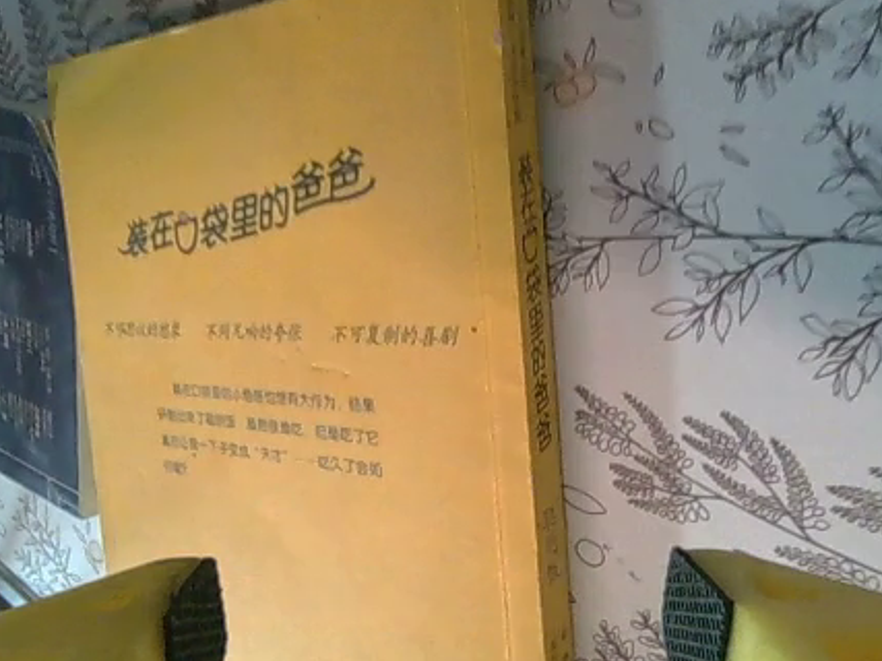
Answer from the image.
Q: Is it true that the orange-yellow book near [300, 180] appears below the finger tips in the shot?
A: No.
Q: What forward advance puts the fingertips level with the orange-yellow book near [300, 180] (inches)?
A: 4.0 in.
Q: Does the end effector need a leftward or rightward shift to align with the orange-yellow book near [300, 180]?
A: Left.
